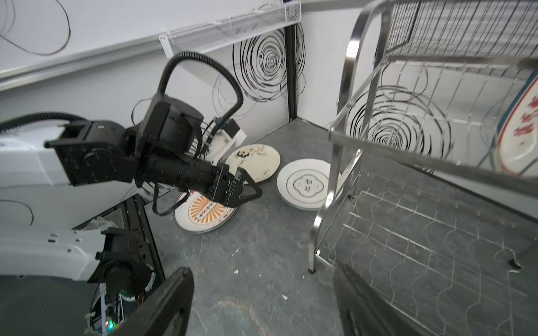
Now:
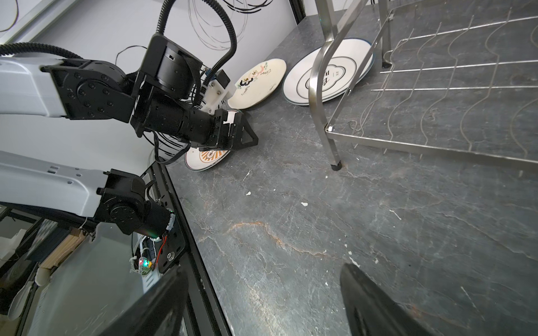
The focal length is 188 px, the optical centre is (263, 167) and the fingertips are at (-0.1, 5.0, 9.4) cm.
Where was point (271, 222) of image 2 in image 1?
[255, 307]
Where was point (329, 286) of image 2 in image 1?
out of view
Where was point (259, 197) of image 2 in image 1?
[246, 278]
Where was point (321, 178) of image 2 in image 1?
[299, 277]
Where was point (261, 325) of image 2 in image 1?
out of view
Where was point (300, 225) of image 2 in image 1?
[280, 317]
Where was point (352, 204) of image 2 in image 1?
[320, 308]
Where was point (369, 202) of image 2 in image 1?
[332, 309]
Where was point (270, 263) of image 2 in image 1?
out of view
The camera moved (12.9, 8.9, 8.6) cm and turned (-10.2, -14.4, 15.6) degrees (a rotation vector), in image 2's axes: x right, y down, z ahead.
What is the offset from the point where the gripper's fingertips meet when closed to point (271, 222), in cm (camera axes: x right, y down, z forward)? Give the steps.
Same point in image 1: (255, 307)
Lens distortion: small
Without the rotation = (255, 307) rotated by (10.2, 14.4, -15.6) degrees = (332, 257)
Parallax in x = 332 - 271 = 61 px
Pixels from centre = 332 - 263 = 69 px
Depth = (focal length * move right - pixels from centre * move ahead) / parallax = (188 * 12.9 - 69 * 8.6) / 61 = (2425.2 - 593.4) / 61 = 1831.8 / 61 = 30.0 cm
Right of the camera ≈ 1.3 cm
Down from the camera ≈ 8.2 cm
From the fingertips = (right, down, depth) - fingertips = (1.3, 8.2, 30.0) - (-0.1, 5.0, 9.4) = (1.4, 3.2, 20.6) cm
Between the fingers? no
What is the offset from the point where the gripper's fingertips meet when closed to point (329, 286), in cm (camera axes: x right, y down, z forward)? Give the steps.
Same point in image 1: out of view, so can't triangulate
Estimated depth ≈ 22.2 cm
Right of the camera ≈ 7.9 cm
Down from the camera ≈ 13.2 cm
From the fingertips = (right, down, depth) - fingertips = (7.9, 13.2, 22.2) - (-0.1, 5.0, 9.4) = (8.0, 8.2, 12.8) cm
Between the fingers? no
